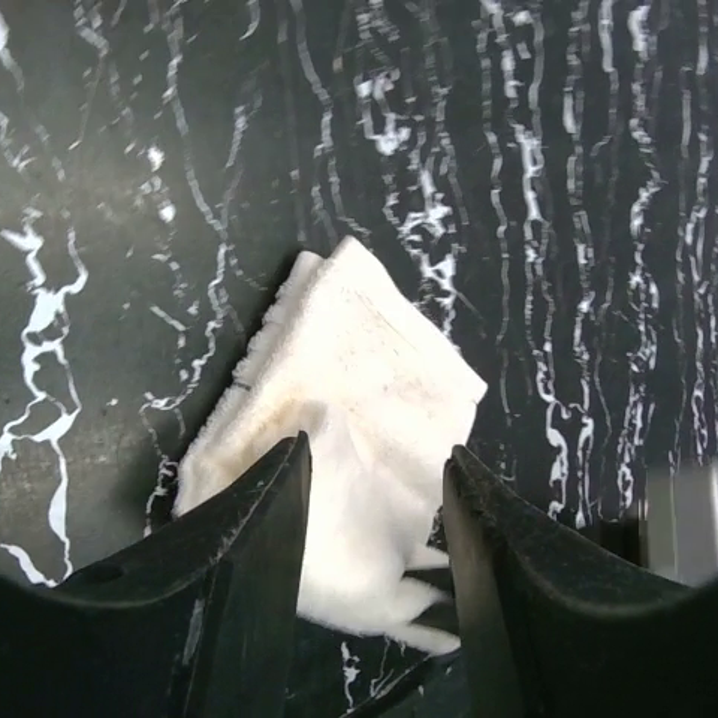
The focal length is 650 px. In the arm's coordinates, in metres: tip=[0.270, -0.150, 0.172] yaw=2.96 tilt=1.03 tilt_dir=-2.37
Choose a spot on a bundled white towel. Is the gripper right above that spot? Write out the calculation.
Bundled white towel: pixel (352, 373)
Going straight down, the gripper lands at: (110, 383)
Offset right in the picture: about 0.115 m
Offset up in the picture: about -0.003 m
Picture right, in the arm's axes = (cos(yaw), sin(yaw)) = (cos(2.96), sin(2.96)) = (-0.984, 0.181)
Picture up, in the arm's axes = (-sin(yaw), cos(yaw)) = (-0.181, -0.984)
Move = offset right * picture right + offset up * picture up = 0.115 * (-0.984, 0.181) + (-0.003) * (-0.181, -0.984) = (-0.113, 0.024) m
Goal = tip + move = (0.270, -0.150) + (-0.113, 0.024) = (0.157, -0.126) m
Length of the move = sqrt((-0.113)^2 + 0.024^2) = 0.116 m
Lined up (within 0.02 m)? 0.116 >= 0.02, so no
